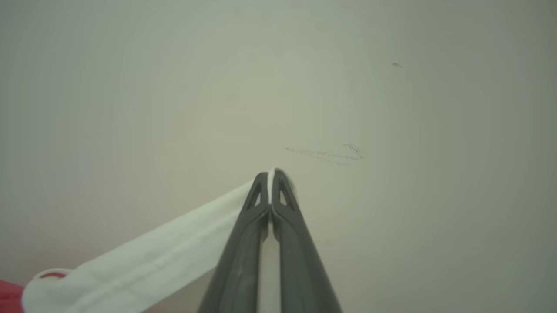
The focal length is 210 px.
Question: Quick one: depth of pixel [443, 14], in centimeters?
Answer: 28.1

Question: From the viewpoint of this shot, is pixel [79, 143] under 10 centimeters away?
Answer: No

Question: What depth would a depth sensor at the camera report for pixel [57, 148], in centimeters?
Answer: 34.3

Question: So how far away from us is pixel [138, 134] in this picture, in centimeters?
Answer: 31.6

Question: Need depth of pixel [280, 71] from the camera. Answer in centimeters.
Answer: 30.5

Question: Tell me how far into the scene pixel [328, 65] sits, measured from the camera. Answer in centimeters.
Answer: 29.9

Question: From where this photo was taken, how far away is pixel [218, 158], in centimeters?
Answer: 32.9

